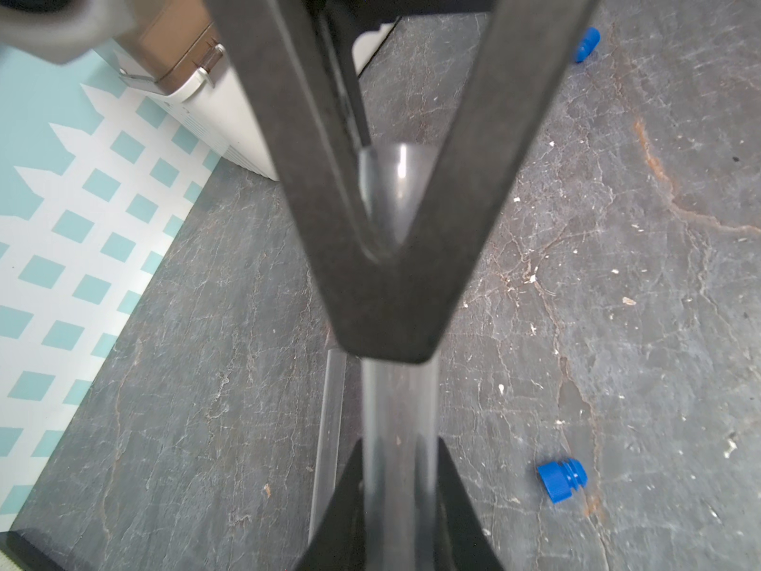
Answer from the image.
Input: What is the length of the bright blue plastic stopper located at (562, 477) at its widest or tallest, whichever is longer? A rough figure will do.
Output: 2 centimeters.
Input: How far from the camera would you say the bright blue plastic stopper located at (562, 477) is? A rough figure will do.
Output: 16 centimeters.
